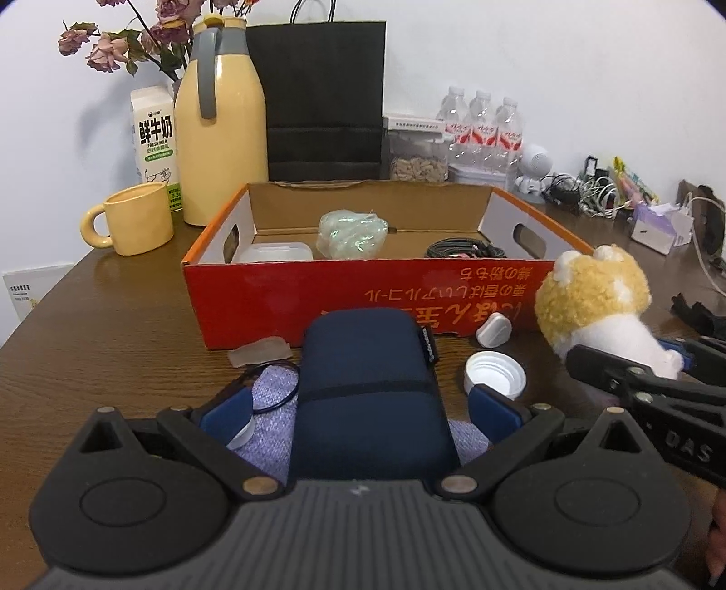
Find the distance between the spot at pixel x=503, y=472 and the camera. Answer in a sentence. Measured from the camera, the spot at pixel x=503, y=472 is 6.2 centimeters away.
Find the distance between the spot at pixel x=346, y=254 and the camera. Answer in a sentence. Measured from the camera, the spot at pixel x=346, y=254 is 31.4 centimeters away.
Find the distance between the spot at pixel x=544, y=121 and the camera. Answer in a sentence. Measured from the camera, the spot at pixel x=544, y=121 is 62.5 centimeters away.
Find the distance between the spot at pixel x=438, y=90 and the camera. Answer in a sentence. Measured from the camera, the spot at pixel x=438, y=90 is 58.8 centimeters away.
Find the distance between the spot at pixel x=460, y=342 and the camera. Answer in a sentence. Measured from the camera, the spot at pixel x=460, y=342 is 25.0 centimeters away.
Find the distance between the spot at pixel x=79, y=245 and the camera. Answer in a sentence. Measured from the camera, the spot at pixel x=79, y=245 is 66.7 centimeters away.
